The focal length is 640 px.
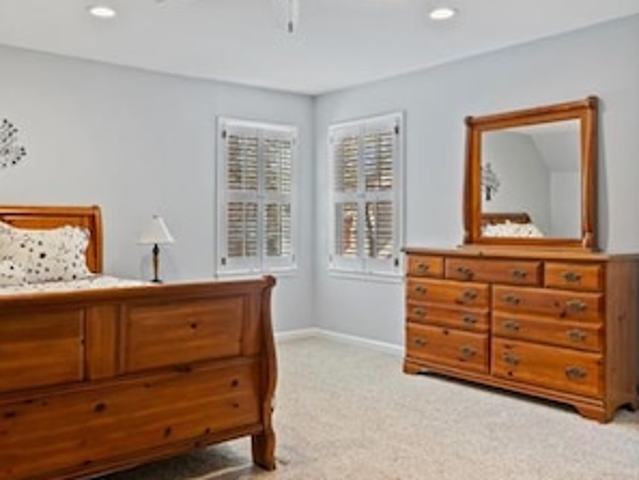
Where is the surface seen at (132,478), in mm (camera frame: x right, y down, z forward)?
(-844, 1063, 2843)

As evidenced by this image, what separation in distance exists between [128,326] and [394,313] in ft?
11.1

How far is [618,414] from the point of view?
4030 millimetres

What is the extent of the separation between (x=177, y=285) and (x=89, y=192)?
8.22ft

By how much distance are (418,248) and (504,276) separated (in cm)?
82

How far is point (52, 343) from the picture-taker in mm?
2402

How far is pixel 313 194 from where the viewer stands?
21.1 ft

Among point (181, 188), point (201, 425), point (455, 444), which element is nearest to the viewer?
point (201, 425)

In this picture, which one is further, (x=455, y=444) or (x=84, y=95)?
(x=84, y=95)

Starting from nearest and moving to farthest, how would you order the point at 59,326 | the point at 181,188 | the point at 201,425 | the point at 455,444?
1. the point at 59,326
2. the point at 201,425
3. the point at 455,444
4. the point at 181,188

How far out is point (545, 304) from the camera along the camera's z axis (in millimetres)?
4146

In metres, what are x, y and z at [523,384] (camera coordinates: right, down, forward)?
(1.30, 0.92, 4.27)

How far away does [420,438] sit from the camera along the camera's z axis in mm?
3494

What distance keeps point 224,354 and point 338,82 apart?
3.60 metres

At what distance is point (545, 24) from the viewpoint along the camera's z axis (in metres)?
4.29

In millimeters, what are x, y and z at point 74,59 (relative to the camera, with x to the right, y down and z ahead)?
(-1918, -1409, 4786)

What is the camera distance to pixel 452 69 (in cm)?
524

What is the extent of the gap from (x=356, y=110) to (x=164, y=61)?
1931mm

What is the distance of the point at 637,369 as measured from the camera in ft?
13.7

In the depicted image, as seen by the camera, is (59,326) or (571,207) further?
(571,207)

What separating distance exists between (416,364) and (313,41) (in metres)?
2.52

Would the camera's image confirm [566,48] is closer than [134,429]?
No

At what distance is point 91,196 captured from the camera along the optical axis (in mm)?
4914
